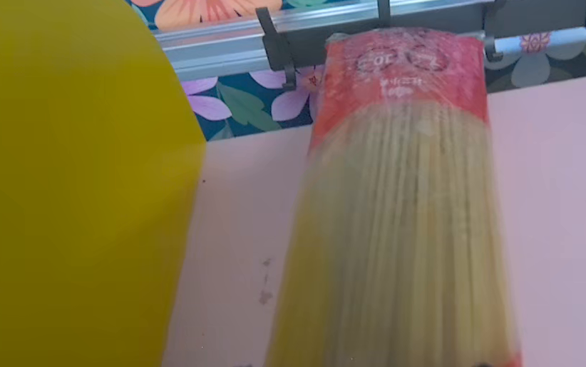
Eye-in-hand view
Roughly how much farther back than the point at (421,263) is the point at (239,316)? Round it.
4cm
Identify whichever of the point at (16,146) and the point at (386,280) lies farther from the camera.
The point at (386,280)
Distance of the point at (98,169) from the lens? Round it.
16cm
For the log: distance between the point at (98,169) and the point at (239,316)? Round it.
7cm
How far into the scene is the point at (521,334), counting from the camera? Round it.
16cm
